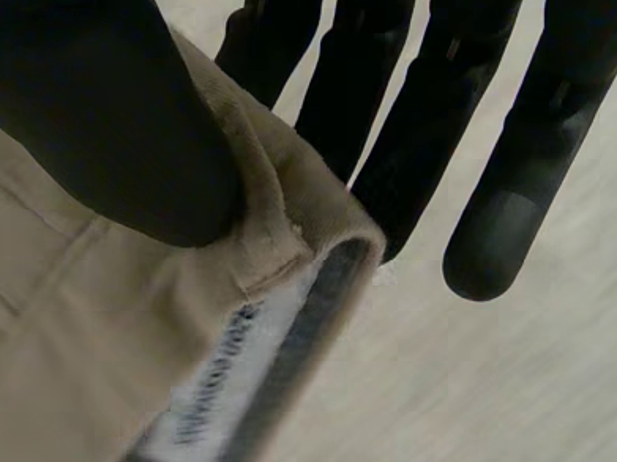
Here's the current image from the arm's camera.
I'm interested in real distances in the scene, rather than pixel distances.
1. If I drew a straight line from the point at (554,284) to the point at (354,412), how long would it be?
0.248 m
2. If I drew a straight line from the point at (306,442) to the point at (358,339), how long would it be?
0.121 m
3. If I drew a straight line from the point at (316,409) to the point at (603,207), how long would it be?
0.369 m
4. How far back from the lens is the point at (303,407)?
0.649 m
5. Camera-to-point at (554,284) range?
0.652 m
